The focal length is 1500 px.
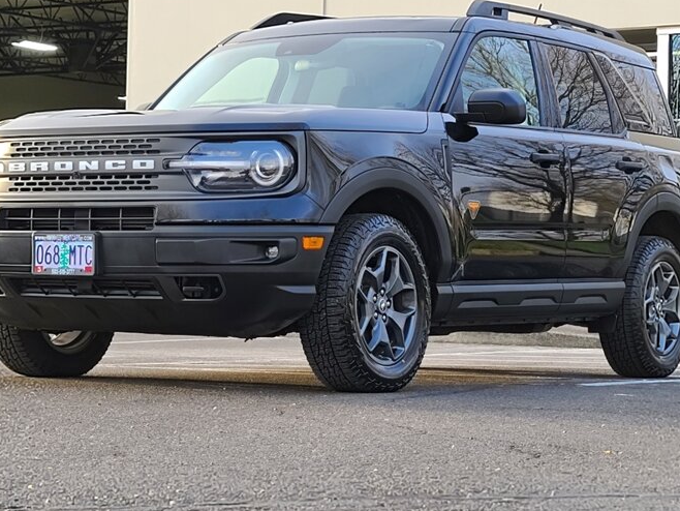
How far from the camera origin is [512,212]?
699 cm

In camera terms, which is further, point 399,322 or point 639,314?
point 639,314

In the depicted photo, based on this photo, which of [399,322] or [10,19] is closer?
[399,322]

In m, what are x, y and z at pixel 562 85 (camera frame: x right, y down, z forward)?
(1.15, -0.88, 7.74)

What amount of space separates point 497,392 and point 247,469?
2.61 meters

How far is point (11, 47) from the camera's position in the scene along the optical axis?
148 ft

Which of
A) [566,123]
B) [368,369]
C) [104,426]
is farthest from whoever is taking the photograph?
[566,123]

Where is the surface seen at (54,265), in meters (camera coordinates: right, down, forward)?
(-1.16, 0.04, 6.07)

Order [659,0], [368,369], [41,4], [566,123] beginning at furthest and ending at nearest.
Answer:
1. [41,4]
2. [659,0]
3. [566,123]
4. [368,369]

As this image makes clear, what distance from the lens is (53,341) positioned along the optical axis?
7119 millimetres

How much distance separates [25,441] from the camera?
469 centimetres

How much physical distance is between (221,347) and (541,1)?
7.66m

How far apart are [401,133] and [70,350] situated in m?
1.98

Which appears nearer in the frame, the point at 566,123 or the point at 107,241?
the point at 107,241

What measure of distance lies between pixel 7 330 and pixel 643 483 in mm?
3673

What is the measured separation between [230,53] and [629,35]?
35.5 feet

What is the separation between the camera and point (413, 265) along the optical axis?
6.39 metres

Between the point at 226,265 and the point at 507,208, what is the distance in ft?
5.53

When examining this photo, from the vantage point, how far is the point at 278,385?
684 centimetres

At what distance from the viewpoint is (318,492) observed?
3866 mm

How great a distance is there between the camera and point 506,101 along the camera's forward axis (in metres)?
6.62

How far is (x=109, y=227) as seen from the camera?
19.7 feet

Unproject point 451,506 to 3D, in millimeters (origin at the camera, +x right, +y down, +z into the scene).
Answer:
(276, 622, 3717)
